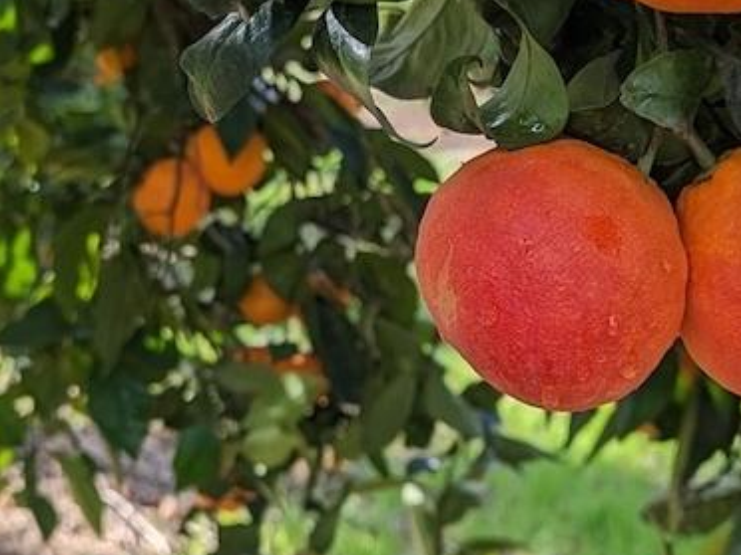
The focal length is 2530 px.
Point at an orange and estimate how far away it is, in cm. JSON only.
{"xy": [554, 271], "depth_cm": 57.8}
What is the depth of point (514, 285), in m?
0.591
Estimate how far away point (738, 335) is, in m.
0.592
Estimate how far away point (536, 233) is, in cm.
58.4
